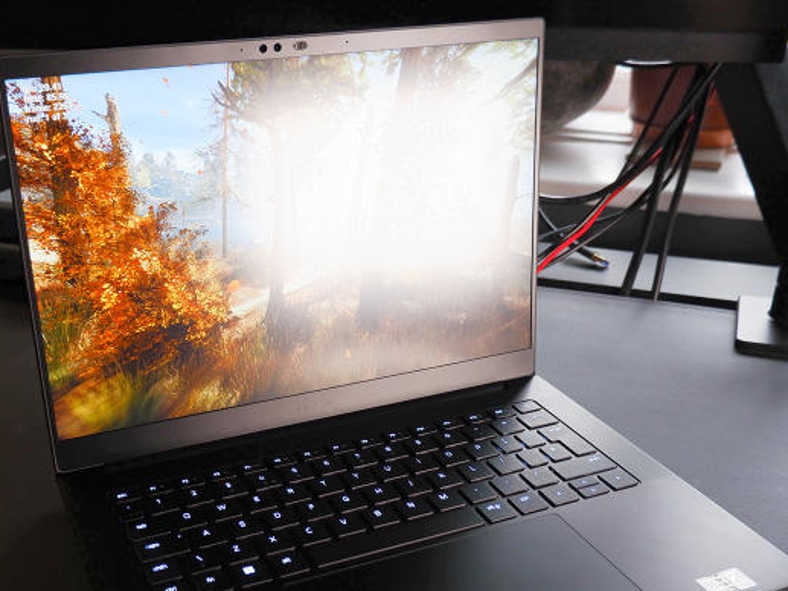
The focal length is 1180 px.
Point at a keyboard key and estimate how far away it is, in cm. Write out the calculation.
Pixel: (394, 538)
Endpoints: (311, 559), (477, 517)
Apparent span = sqrt((477 - 311)**2 + (559 - 517)**2) = 171 px
Real span ~ 8.7 cm
Depth = focal length * real span / apparent span = 1180 * 8.7 / 171 = 60.0 cm
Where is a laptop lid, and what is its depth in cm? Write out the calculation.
Pixel: (272, 226)
Endpoints: (29, 281), (537, 166)
Apparent span = sqrt((537 - 29)**2 + (281 - 166)**2) = 521 px
Real span ~ 29.2 cm
Depth = focal length * real span / apparent span = 1180 * 29.2 / 521 = 66.1 cm
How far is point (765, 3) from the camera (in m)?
0.78
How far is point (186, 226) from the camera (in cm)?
64.2
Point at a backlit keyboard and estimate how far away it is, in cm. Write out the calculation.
Pixel: (355, 501)
Endpoints: (131, 543), (598, 451)
Apparent span = sqrt((598 - 131)**2 + (543 - 451)**2) = 476 px
Real span ~ 25.2 cm
Depth = focal length * real span / apparent span = 1180 * 25.2 / 476 = 62.5 cm
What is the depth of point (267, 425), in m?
0.68
